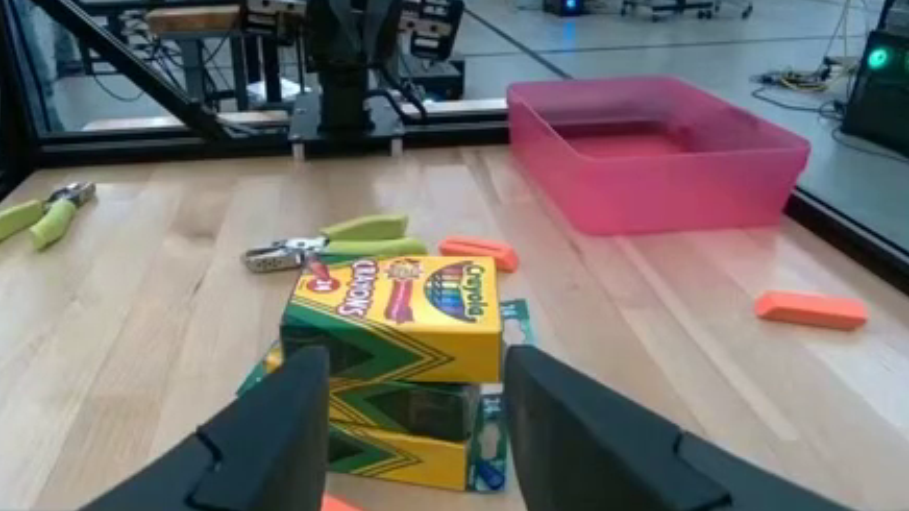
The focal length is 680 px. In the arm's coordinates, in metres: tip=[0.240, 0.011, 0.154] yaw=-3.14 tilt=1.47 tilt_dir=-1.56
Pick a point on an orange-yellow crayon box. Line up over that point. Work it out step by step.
Orange-yellow crayon box: at (401, 318)
Spot straight below the gripper: below the image
Gap right in the image: about 0.003 m
Gap up in the image: about 0.157 m
Image right, in the arm's axes = (cos(yaw), sin(yaw)) = (cos(-3.14), sin(-3.14)) = (-1.000, -0.002)
Image up, in the arm's axes = (-sin(yaw), cos(yaw)) = (0.002, -1.000)
Move = gap right * image right + gap up * image up = 0.003 * (-1.000, -0.002) + 0.157 * (0.002, -1.000) = (-0.003, -0.157) m
Goal = tip + move = (0.240, 0.011) + (-0.003, -0.157) = (0.237, -0.146) m
Length of the move = sqrt((-0.003)^2 + (-0.157)^2) = 0.157 m
Lined up already (within 0.02 m)? 0.157 >= 0.02, so no
